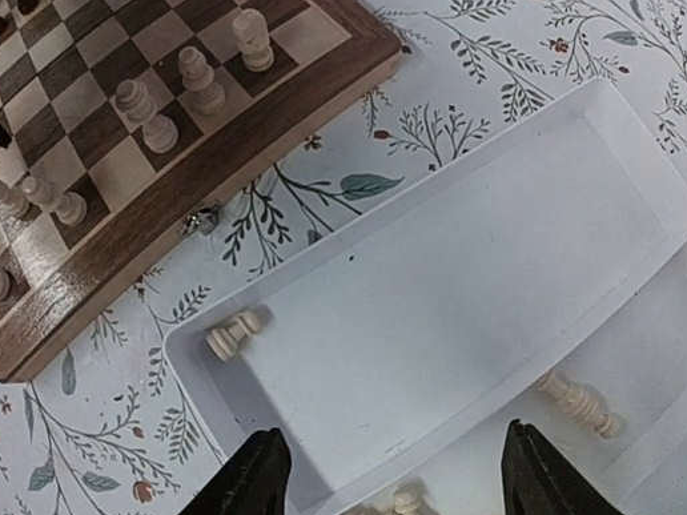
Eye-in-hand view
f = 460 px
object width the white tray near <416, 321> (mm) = 113
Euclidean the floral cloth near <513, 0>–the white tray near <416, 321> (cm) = 22.6
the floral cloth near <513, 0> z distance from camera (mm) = 285
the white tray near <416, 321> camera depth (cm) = 21.6
